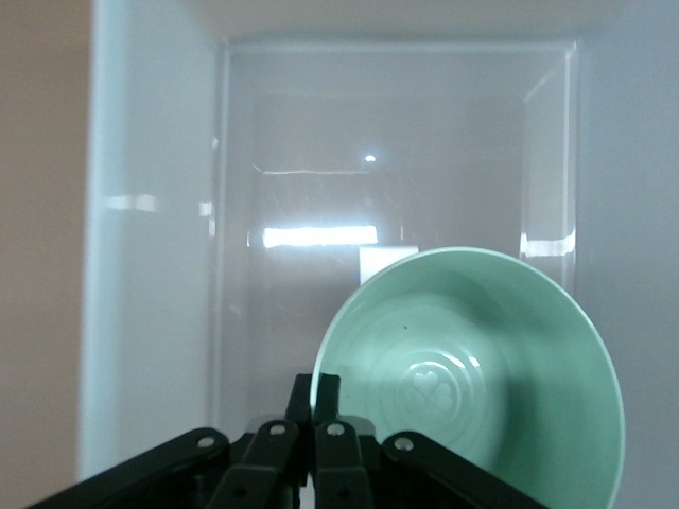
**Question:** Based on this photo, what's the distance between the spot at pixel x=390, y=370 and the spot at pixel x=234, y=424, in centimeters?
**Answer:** roughly 12.3 cm

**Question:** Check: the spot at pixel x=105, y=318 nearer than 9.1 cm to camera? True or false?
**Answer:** false

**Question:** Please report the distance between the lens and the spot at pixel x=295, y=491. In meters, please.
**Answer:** It's about 0.119 m away.

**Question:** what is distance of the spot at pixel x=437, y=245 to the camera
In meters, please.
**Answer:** It's about 0.249 m away.

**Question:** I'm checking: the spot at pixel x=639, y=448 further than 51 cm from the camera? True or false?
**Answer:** false

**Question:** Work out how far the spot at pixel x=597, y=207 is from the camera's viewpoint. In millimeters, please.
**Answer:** Looks like 238 mm.

